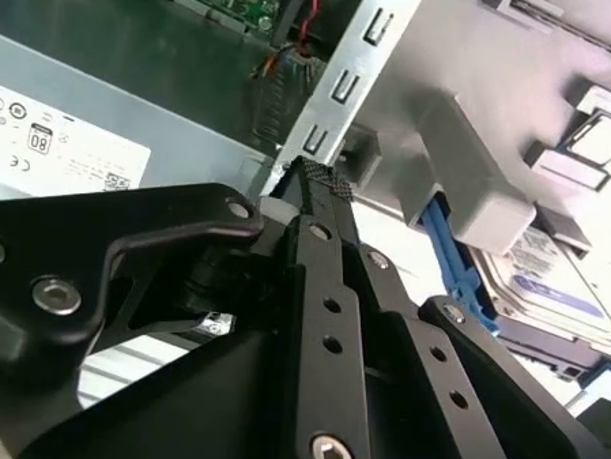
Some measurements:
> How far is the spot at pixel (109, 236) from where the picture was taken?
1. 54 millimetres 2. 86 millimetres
2.
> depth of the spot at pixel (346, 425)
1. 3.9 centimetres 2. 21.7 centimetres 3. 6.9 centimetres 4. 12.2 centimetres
3.
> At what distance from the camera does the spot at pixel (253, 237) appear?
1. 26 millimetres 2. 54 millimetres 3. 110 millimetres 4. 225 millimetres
3.
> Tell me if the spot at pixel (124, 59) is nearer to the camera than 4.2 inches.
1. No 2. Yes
1.
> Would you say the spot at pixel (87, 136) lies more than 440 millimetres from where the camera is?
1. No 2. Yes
1.
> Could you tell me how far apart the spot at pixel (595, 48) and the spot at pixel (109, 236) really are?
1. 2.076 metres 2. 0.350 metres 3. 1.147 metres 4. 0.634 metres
2.
